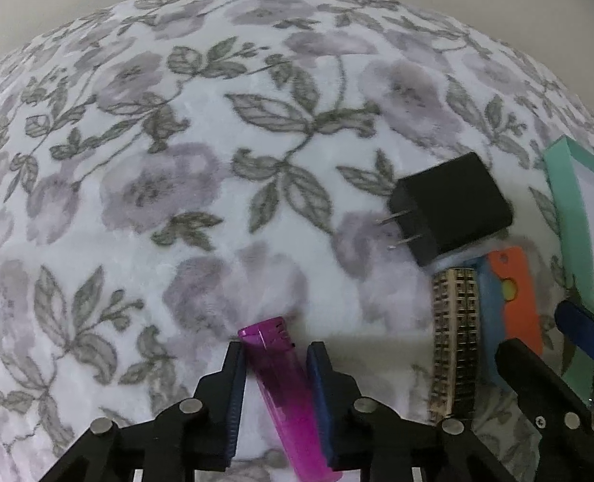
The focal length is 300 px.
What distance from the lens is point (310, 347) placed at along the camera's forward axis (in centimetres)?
11.2

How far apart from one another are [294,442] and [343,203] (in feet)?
0.369

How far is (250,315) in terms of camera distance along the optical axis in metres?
0.127

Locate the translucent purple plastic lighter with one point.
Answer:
(287, 401)

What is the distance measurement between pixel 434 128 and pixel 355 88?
0.056m

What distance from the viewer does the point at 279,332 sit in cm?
11.5

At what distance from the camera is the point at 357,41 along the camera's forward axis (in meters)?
0.193

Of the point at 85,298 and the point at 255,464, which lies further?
the point at 85,298

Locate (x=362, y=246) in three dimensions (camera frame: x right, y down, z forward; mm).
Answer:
(31, 2, 139)

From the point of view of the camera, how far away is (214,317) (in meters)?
0.126

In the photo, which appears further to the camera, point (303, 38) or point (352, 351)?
point (303, 38)

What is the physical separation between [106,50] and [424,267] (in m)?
0.324

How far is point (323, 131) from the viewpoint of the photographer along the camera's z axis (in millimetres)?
160

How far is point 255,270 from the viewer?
13.3 centimetres

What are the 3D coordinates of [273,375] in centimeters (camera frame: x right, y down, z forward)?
(-0.9, 5.4, 11.0)

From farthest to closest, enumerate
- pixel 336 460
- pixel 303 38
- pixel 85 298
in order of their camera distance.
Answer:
pixel 303 38 → pixel 85 298 → pixel 336 460

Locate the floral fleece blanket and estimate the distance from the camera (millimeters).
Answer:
(130,186), 147 millimeters

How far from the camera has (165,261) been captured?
0.438ft

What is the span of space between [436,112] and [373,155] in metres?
0.067
